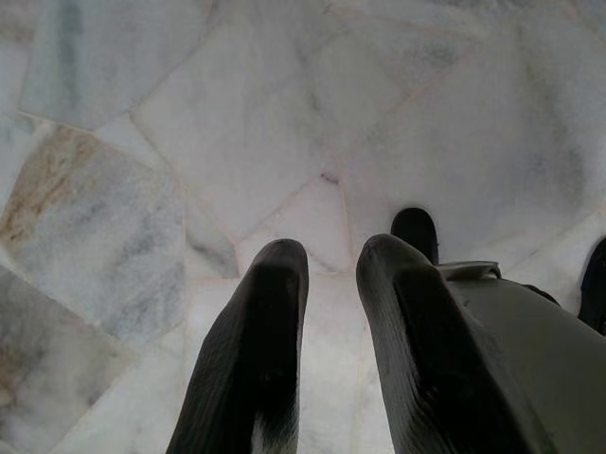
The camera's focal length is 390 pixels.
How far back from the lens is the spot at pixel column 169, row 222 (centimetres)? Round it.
Roughly 72 cm

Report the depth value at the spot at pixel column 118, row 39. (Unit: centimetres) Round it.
Roughly 72 cm

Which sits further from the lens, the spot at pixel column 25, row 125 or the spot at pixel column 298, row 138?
The spot at pixel column 25, row 125

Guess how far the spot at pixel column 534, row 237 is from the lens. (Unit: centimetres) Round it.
Roughly 61 cm

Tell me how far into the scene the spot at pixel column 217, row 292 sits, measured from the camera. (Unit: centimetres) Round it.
Roughly 71 cm

